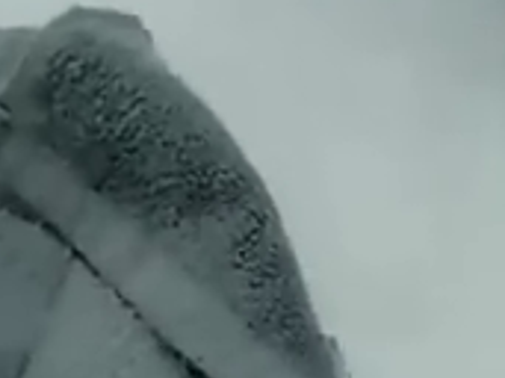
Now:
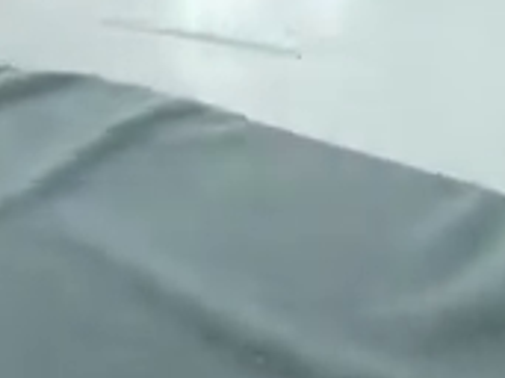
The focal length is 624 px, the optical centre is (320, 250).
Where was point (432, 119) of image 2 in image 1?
out of view
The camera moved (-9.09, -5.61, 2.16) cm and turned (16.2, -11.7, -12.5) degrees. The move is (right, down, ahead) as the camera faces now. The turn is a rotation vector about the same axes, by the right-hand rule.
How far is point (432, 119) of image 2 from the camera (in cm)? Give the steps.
Same point in image 1: out of view, so can't triangulate
Depth by eye ≈ 38.4 cm
